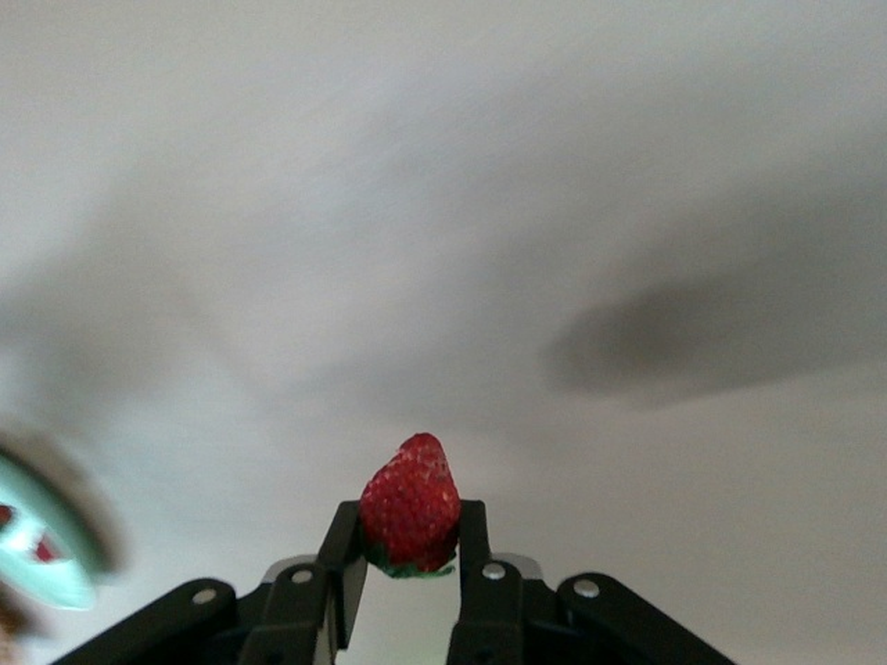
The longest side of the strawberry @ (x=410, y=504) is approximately 4 centimetres.
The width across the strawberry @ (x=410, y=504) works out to 3 centimetres.
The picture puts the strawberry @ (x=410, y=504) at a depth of 14 centimetres.
